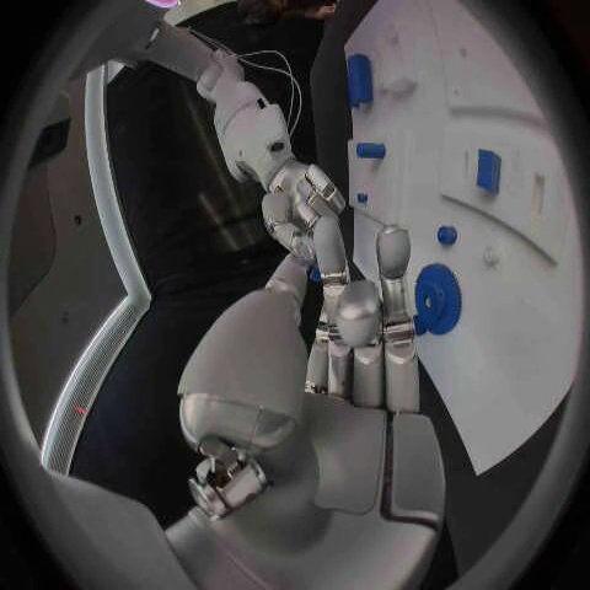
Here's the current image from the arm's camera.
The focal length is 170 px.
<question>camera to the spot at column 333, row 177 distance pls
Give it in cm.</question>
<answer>The depth is 42.5 centimeters.</answer>
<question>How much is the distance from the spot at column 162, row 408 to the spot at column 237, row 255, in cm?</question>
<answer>112.5 centimeters or so.</answer>
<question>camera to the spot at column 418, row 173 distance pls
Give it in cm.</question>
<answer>Roughly 13.2 centimeters.</answer>
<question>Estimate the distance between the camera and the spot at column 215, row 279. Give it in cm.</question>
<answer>Close to 145.3 centimeters.</answer>
